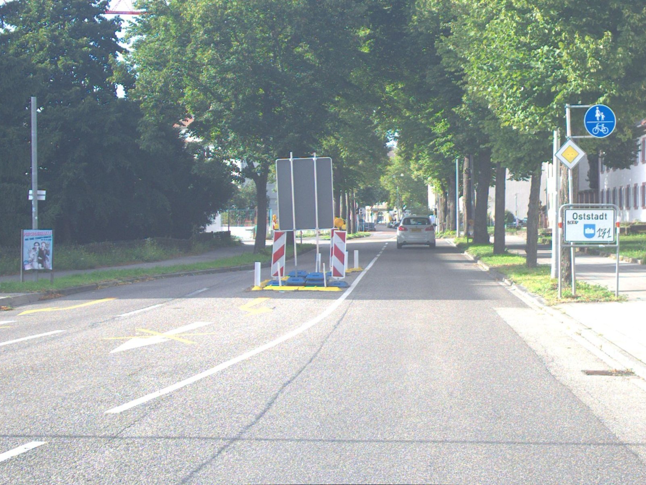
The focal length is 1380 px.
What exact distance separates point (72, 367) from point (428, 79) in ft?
172

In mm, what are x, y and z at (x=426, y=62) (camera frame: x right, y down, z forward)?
(4348, -7536, 58152)

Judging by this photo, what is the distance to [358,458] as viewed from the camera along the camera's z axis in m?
9.05

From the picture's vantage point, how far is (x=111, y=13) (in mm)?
60519

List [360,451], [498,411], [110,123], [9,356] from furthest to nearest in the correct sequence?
[110,123], [9,356], [498,411], [360,451]

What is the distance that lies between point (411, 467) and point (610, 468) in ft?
4.22

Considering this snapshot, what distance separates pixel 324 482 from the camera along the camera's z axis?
8307 mm

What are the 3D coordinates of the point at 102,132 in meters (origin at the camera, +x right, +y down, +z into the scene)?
(-9.15, -4.52, 57.48)

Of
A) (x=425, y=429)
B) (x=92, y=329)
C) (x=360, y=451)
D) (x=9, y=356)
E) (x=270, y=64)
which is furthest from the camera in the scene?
(x=270, y=64)

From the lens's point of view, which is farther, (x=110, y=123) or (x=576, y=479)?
(x=110, y=123)

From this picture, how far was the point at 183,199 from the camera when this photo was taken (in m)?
63.1

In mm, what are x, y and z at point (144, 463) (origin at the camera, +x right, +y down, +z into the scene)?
(-1132, 1394, 8810)

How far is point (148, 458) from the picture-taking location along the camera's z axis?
8.97 m

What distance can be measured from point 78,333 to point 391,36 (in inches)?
1657

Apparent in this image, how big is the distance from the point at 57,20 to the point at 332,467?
5224 cm

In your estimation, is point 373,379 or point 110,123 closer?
point 373,379

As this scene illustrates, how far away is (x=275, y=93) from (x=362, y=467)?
4017 cm

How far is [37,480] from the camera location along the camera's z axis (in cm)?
820

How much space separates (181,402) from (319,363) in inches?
148

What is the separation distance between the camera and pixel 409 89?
63405 millimetres

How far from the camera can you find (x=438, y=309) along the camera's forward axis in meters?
24.3

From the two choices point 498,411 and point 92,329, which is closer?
point 498,411

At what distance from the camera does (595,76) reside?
2515 centimetres
